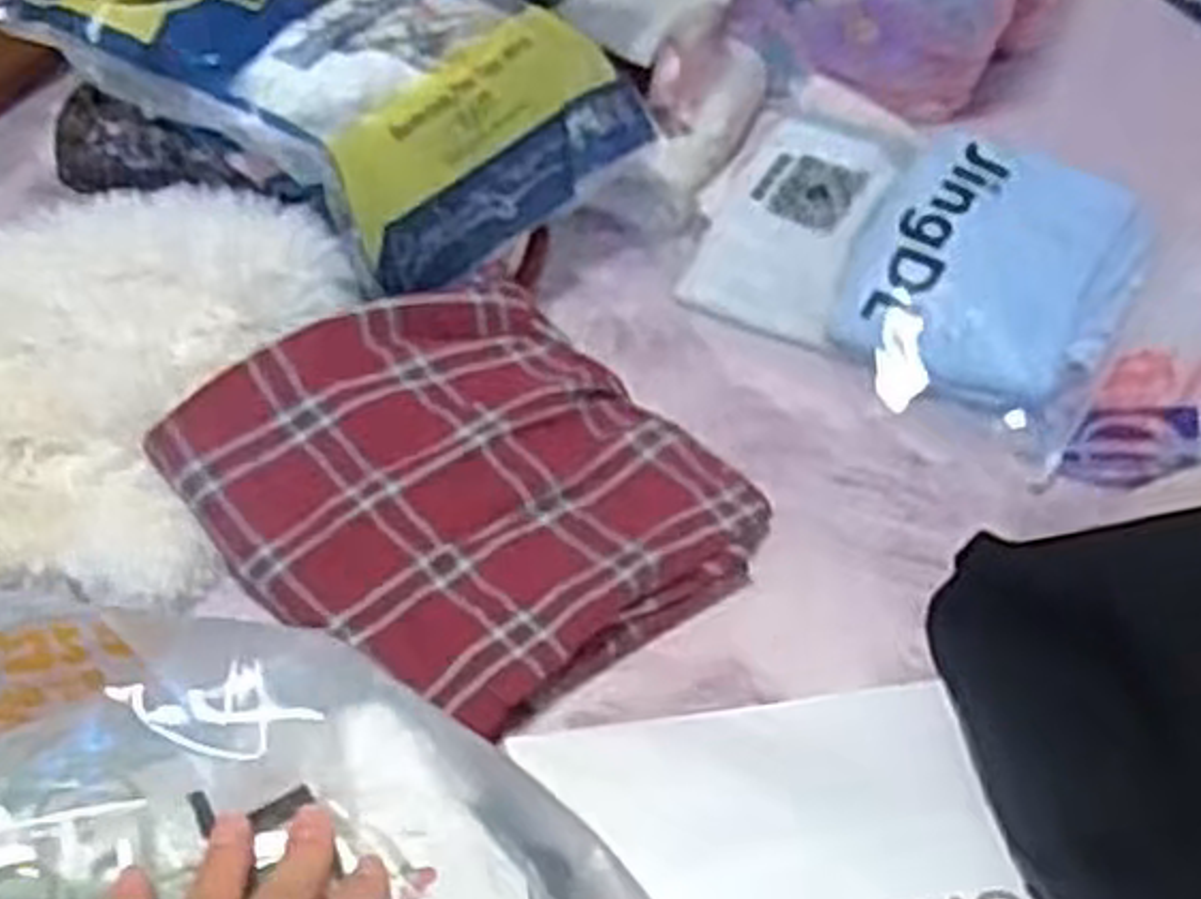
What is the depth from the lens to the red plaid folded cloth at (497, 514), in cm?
84.8
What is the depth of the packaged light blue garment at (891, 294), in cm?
98.5
